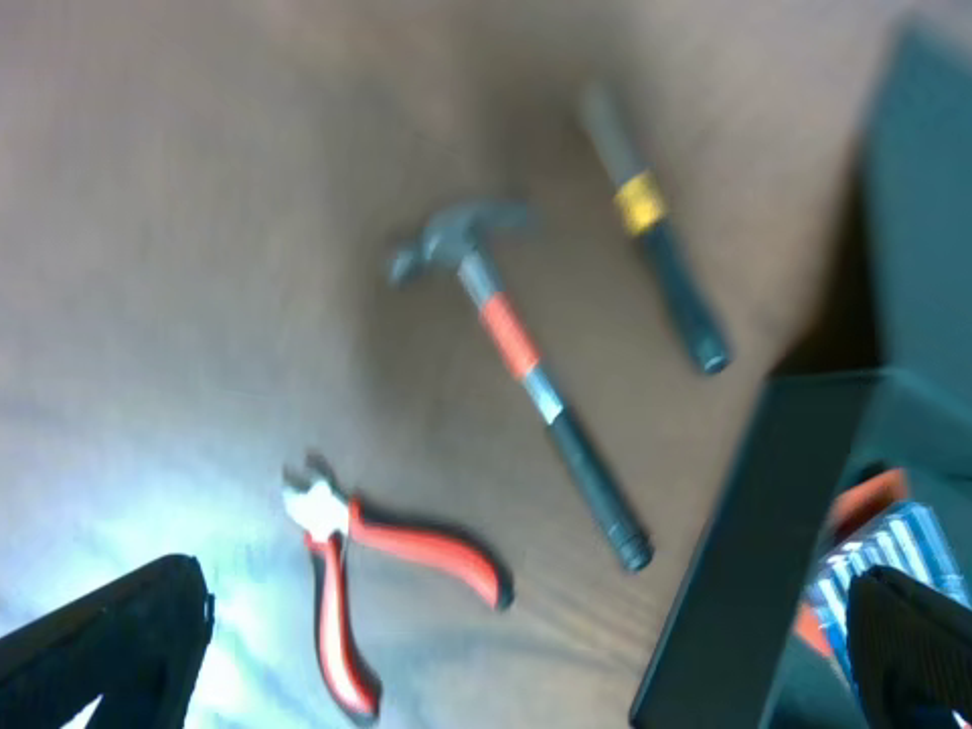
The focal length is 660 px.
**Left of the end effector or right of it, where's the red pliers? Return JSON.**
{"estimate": "left"}

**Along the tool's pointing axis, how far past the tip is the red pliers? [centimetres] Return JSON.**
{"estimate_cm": 15}

